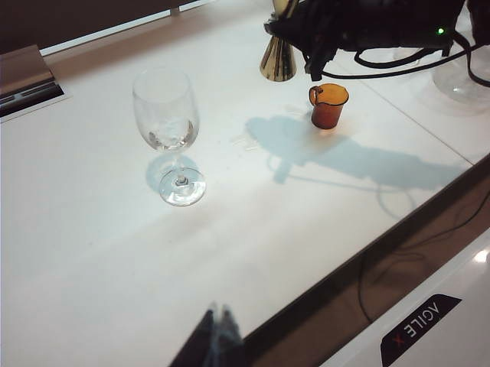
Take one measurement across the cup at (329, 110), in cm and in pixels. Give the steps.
True size ~ 8.0 cm
Endpoints: (329, 83), (329, 128)
Size in pixels = 128 - 83 = 45 px
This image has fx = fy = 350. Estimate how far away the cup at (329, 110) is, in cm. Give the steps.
Depth = focal length * true size / size in pixels = 350 * 8.0 / 45 = 62.2 cm
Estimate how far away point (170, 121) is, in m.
0.415
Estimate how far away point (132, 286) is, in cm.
46.6
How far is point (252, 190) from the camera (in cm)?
56.2
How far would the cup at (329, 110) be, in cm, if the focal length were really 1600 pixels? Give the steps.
Depth = focal length * true size / size in pixels = 1600 * 8.0 / 45 = 284.4 cm
